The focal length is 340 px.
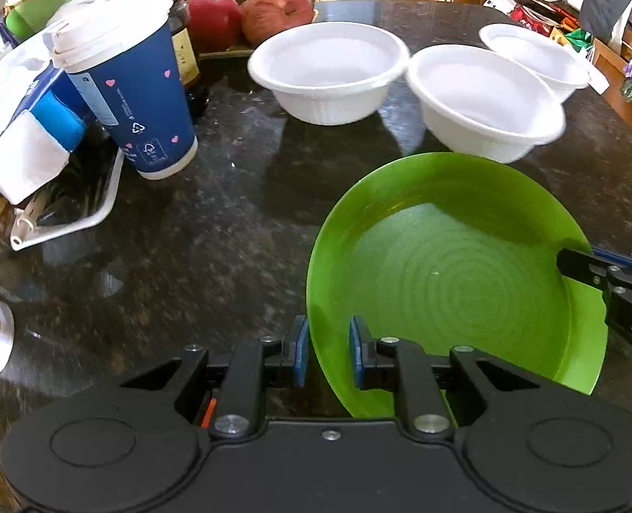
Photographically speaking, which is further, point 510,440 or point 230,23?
point 230,23

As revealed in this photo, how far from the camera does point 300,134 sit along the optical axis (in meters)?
0.279

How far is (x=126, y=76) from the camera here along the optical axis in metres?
0.171

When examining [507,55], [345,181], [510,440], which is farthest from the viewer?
[507,55]

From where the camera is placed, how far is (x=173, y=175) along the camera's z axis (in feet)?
0.867

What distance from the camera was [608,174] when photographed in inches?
9.70

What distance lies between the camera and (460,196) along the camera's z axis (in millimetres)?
208

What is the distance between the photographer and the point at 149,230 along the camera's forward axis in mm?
239

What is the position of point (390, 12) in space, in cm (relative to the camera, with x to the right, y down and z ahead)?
(11.3, -38.4, 42.4)

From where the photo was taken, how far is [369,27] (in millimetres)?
260

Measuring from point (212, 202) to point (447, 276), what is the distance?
174mm

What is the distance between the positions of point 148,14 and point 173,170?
13.5cm

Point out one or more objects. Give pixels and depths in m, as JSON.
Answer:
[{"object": "blue paper cup", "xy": [125, 86], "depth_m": 0.176}, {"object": "green plate", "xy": [457, 276], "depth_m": 0.186}, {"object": "dark granite counter", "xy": [194, 245], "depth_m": 0.230}]

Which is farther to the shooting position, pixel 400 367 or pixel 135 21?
pixel 135 21

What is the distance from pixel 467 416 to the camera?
7.2 cm

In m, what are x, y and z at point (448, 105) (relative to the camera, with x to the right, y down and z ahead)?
(0.118, -0.135, 0.266)

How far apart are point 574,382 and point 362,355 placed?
0.468 feet

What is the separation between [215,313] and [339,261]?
84mm
